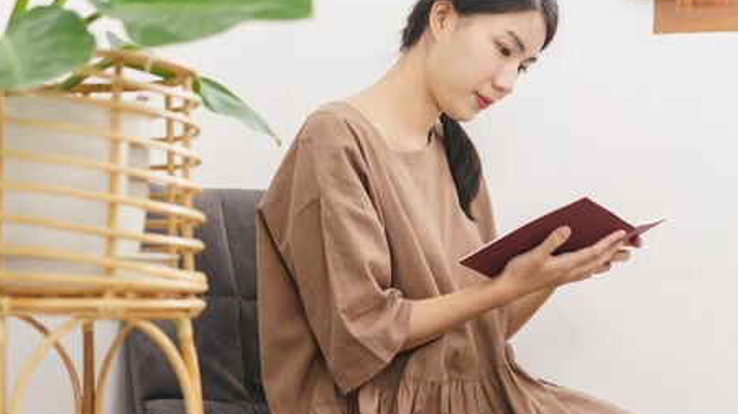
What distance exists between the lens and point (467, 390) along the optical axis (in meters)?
1.77

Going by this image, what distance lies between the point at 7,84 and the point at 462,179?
1147 millimetres

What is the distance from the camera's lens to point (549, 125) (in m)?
2.26

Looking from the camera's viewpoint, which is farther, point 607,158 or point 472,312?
point 607,158

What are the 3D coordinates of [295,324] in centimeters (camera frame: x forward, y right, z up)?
(175, -11, -17)

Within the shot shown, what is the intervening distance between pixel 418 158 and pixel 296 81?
557 millimetres

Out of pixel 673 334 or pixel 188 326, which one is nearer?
pixel 188 326

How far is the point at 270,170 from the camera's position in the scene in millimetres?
2339

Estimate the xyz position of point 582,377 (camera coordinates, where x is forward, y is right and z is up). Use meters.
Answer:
(2.23, 0.40, -0.32)

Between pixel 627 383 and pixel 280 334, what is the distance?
778 millimetres

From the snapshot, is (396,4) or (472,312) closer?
(472,312)

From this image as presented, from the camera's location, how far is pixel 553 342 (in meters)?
2.24

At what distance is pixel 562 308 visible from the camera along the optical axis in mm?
2236

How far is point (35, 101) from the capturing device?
3.73 ft

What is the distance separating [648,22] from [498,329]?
73cm

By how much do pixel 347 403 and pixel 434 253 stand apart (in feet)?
0.85

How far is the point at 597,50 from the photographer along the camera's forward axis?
2.24 meters

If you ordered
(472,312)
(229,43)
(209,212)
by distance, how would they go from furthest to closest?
(229,43) → (209,212) → (472,312)

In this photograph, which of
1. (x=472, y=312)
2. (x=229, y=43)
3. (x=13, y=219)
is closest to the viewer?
(x=13, y=219)

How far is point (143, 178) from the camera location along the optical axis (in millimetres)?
1199

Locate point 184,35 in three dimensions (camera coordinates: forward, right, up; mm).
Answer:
(1026, -160, 150)

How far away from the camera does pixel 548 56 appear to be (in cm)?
226

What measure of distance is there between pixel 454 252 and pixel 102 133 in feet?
2.86
